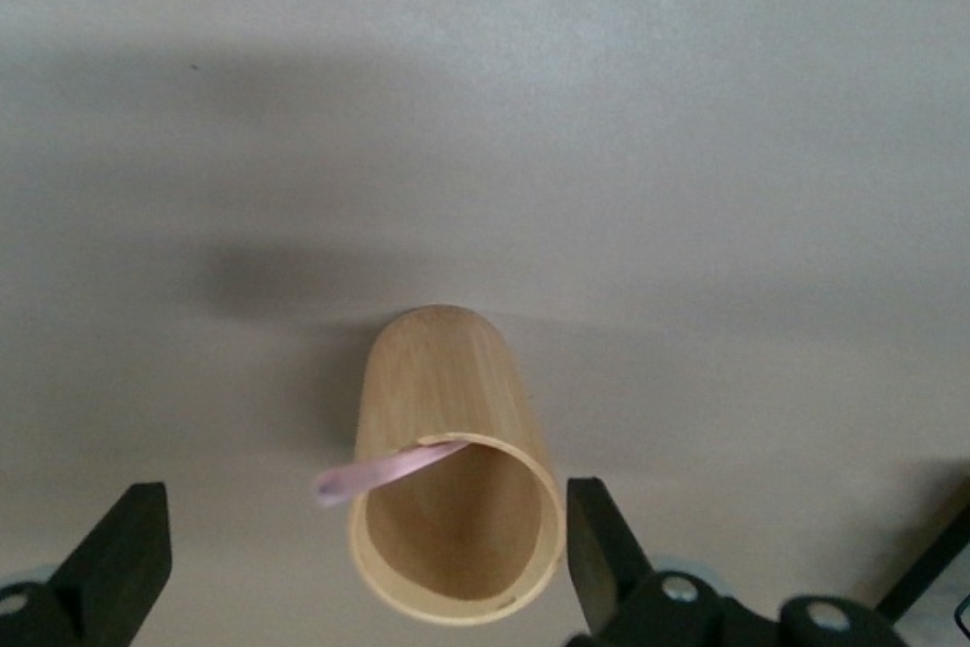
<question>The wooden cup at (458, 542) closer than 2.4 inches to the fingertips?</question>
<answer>nope</answer>
